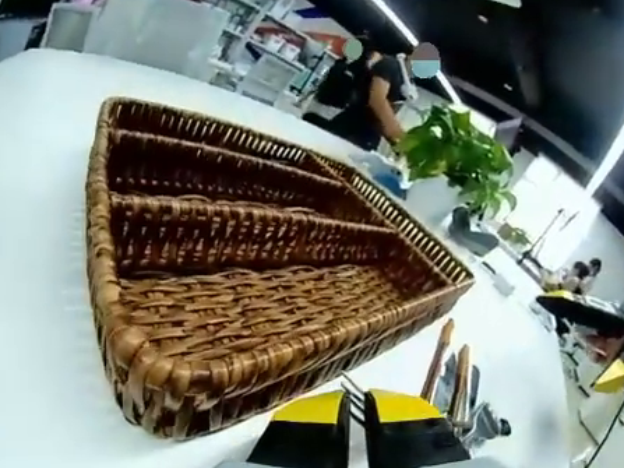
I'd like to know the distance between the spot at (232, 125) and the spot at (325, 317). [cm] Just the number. 21.7
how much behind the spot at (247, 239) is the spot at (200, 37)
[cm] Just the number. 60.8
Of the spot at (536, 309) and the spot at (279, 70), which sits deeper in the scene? spot at (279, 70)
